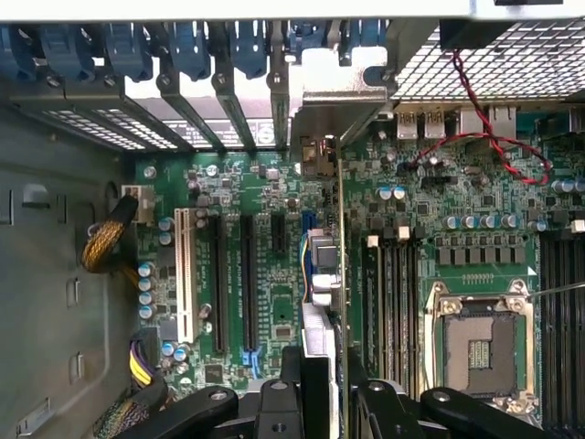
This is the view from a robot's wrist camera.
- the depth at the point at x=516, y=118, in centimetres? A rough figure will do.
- Depth: 23 cm.
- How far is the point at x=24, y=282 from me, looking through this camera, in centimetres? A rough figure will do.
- Somewhere near 15 cm.
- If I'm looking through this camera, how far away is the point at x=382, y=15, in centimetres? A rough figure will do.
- Close to 9 cm.
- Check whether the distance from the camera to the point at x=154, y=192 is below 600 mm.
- Yes
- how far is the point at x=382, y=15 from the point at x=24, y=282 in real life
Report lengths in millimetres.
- About 165 mm, straight-line.
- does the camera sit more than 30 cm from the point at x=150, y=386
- No
